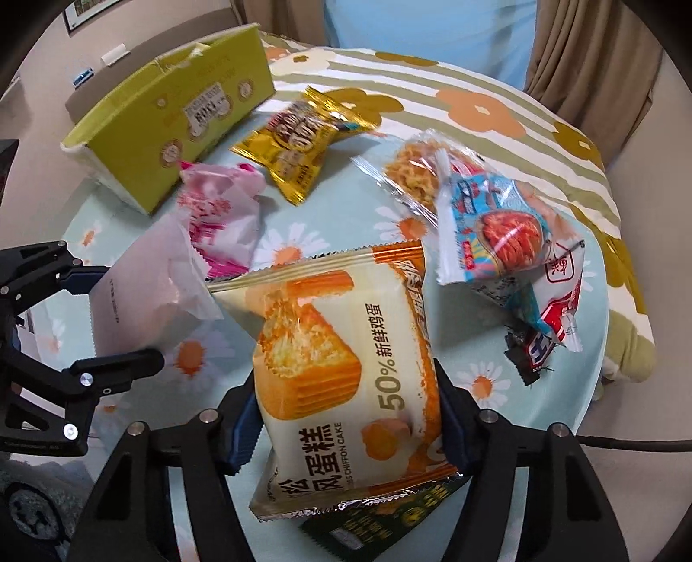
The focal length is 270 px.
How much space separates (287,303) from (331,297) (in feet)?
0.051

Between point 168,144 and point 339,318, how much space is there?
26.1 centimetres

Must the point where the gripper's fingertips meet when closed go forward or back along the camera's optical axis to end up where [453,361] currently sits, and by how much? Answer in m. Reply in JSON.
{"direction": "forward", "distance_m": 0.026}

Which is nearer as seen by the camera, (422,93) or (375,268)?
(375,268)

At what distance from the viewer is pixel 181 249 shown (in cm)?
11.4

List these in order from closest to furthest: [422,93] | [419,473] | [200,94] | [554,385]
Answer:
[419,473] < [554,385] < [200,94] < [422,93]

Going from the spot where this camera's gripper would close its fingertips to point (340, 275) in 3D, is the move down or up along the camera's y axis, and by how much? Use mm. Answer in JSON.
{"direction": "up", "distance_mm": 44}

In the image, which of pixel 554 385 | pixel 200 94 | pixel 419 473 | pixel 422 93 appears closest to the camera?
pixel 419 473

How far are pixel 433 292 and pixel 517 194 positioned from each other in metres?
0.087

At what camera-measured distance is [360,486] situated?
7.6 cm

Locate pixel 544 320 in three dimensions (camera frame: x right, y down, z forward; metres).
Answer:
(0.109, 0.014, 0.116)

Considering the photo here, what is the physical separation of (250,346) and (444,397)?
0.420 ft

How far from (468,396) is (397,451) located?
33 millimetres

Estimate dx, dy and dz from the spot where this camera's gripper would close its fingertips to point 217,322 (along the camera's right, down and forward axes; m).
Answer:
(-0.093, -0.017, 0.045)

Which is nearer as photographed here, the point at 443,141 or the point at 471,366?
the point at 471,366

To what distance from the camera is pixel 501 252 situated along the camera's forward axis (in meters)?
0.096

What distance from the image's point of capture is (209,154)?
0.837 ft

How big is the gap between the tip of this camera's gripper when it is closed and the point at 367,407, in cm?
5.1

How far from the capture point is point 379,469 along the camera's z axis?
3.01 inches

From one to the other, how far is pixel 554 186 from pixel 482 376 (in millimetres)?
600

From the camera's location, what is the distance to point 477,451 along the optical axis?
6.2 centimetres

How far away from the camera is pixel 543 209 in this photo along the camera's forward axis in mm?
104

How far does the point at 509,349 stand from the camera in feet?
0.503

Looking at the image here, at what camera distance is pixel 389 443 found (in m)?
0.077

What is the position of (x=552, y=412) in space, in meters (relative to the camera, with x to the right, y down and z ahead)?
(0.142, 0.080, 0.127)

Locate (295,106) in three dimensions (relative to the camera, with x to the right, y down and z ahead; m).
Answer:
(-0.046, -0.173, 0.195)

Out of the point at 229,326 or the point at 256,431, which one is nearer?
the point at 256,431
